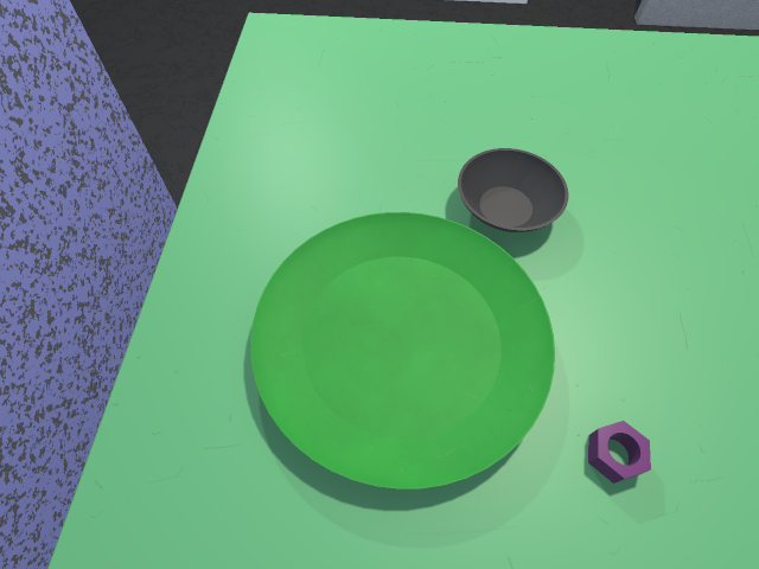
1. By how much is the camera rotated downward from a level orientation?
58°
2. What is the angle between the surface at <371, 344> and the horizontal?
0°
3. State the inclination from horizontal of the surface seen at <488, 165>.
52°
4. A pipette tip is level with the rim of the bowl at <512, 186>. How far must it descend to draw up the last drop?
30 millimetres
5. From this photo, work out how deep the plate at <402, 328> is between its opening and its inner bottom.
19 millimetres
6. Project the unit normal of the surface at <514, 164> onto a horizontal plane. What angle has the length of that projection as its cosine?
38°
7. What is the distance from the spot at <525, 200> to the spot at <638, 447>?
265 millimetres
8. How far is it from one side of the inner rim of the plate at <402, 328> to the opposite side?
254 millimetres
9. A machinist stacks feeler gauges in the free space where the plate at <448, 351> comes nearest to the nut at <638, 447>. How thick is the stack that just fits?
44 millimetres
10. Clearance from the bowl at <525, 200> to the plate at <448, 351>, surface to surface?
12 millimetres
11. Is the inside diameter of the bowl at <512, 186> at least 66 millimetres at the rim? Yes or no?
yes
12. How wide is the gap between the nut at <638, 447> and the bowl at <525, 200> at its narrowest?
185 millimetres
